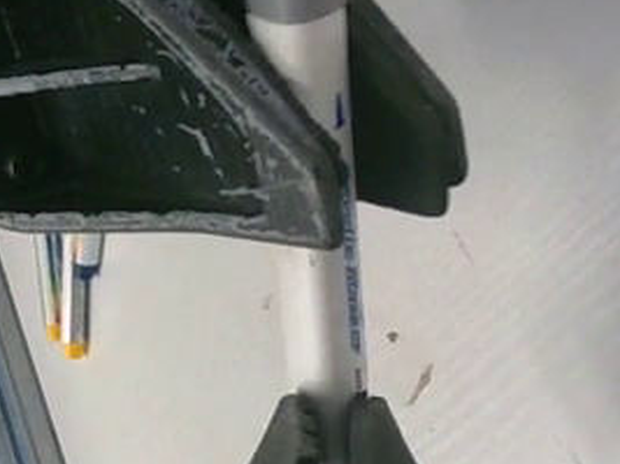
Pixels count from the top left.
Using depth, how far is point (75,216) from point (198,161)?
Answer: approximately 2.9 cm
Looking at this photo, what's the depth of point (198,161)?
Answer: approximately 12.8 cm
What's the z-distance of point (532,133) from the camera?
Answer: approximately 21.1 cm
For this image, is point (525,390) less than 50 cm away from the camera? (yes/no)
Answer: yes
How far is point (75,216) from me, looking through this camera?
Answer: approximately 14.6 cm
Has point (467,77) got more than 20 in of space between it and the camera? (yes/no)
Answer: no
